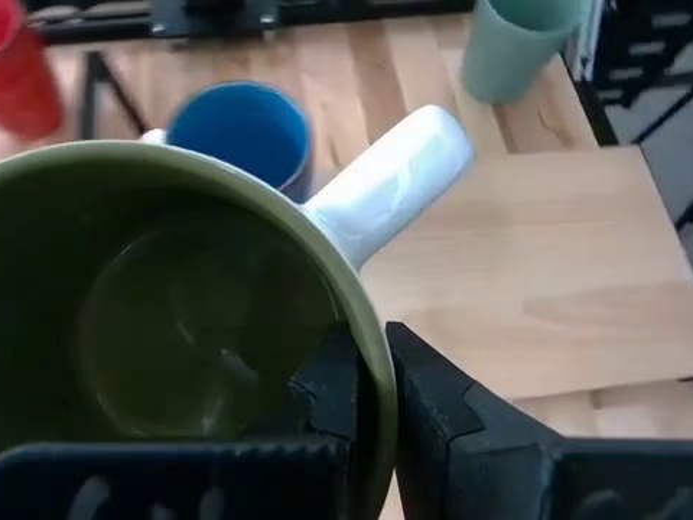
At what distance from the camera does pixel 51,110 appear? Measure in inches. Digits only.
15.8

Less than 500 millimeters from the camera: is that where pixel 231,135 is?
Yes.

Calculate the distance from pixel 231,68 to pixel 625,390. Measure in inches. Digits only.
18.5

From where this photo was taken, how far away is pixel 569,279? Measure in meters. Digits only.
0.368

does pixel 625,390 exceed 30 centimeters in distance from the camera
Yes.

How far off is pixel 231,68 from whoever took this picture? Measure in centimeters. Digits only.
48.0

